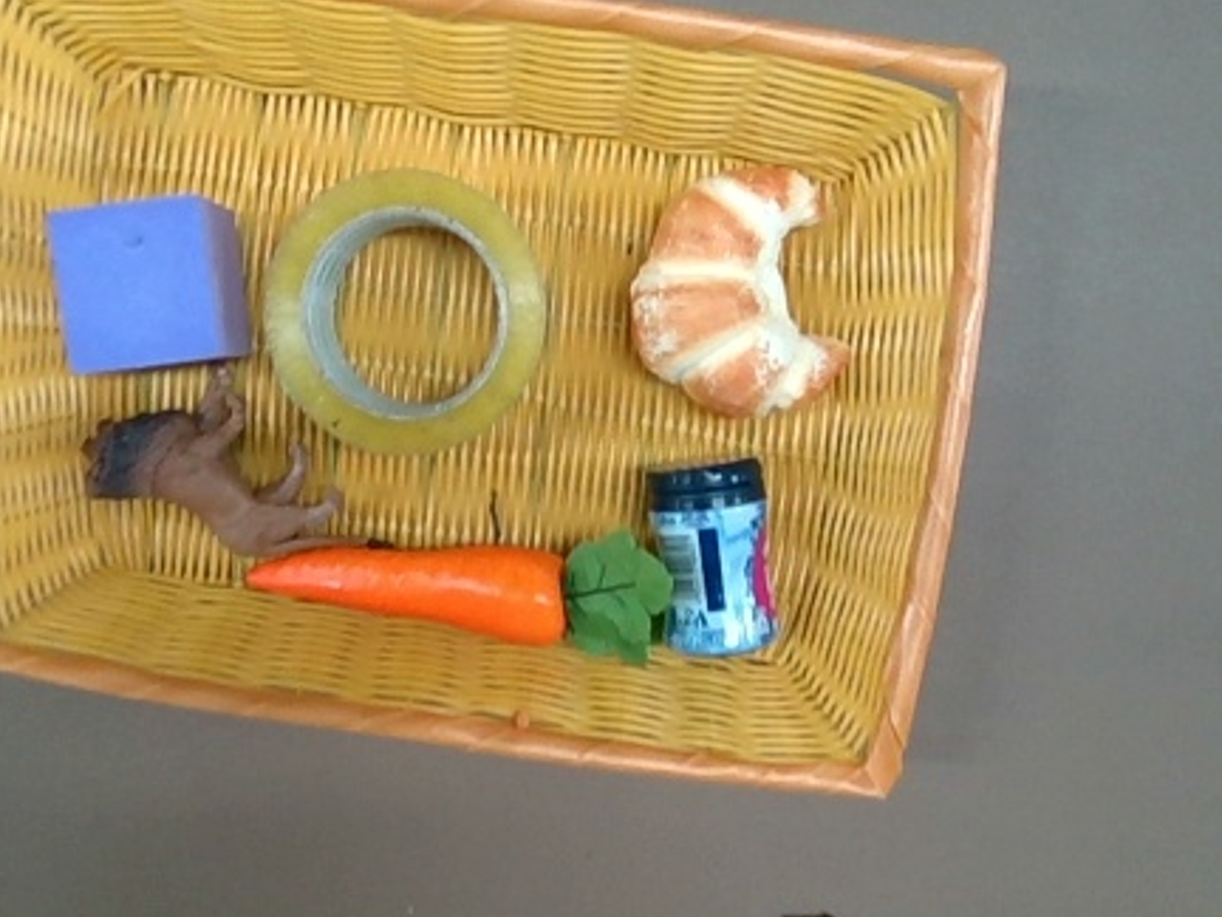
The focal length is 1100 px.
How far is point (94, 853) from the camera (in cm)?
52.9
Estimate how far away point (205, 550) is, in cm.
49.9
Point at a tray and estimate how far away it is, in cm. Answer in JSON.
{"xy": [106, 66], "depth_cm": 45.4}
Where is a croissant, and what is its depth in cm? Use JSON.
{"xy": [714, 332], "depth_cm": 42.8}
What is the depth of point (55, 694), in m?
0.519
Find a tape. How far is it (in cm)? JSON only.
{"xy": [363, 208], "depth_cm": 42.5}
